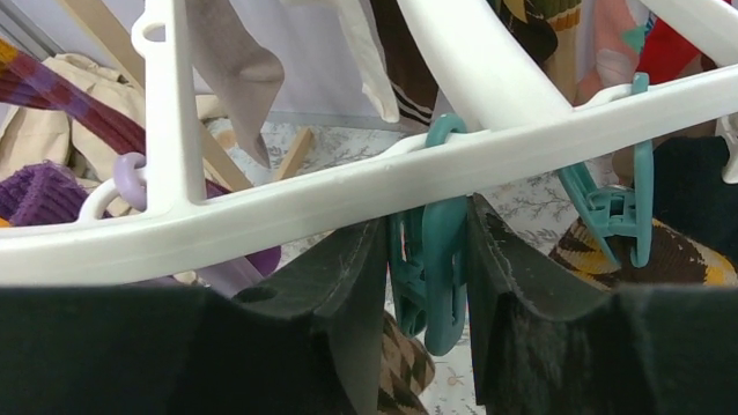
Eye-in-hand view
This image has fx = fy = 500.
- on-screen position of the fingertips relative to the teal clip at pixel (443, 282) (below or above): above
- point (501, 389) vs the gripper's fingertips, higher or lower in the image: lower
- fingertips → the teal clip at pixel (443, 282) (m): 0.028
